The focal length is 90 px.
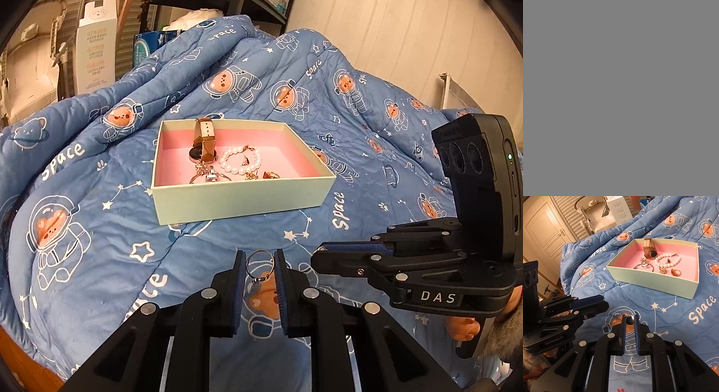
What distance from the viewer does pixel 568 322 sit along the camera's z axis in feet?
0.316

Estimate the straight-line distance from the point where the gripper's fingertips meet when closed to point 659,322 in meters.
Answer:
0.055

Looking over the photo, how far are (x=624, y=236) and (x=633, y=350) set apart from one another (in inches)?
14.69

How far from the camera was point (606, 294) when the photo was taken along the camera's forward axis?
22.9cm

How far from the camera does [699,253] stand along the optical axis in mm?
181

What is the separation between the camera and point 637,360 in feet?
0.383

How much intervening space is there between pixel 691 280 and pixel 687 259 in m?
0.078

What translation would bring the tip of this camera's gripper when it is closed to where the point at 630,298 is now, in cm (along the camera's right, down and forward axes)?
(0.7, -2.7, 6.7)

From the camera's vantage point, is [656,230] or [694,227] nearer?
[694,227]

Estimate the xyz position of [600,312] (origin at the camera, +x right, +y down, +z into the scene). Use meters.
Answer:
(-0.032, 0.028, 0.137)

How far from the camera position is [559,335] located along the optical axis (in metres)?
0.075

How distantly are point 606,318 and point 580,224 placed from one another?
135.2 centimetres

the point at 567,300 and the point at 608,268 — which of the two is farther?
the point at 608,268

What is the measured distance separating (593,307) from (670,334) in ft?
0.416

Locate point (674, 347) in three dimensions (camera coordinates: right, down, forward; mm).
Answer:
(42, 44, 57)

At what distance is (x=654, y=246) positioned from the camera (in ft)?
0.810

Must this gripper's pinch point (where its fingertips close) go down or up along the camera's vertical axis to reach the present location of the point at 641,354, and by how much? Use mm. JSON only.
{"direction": "down", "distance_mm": 17}

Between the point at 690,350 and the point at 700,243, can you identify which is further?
the point at 700,243

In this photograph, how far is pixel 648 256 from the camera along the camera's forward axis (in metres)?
0.234

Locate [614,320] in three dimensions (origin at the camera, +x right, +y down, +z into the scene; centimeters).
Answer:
(-1.3, 5.3, 17.8)

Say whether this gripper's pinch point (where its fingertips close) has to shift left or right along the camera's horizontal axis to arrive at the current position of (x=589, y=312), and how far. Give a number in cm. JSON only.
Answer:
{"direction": "left", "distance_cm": 5.6}

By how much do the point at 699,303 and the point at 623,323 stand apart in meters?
0.142

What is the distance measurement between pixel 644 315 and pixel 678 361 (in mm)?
119

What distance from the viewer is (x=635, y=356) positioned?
0.122 metres

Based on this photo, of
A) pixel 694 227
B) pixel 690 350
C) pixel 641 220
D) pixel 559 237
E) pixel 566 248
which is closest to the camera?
pixel 690 350

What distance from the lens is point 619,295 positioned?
21.1cm

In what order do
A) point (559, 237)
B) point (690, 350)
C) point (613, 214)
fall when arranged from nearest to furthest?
point (690, 350) < point (613, 214) < point (559, 237)
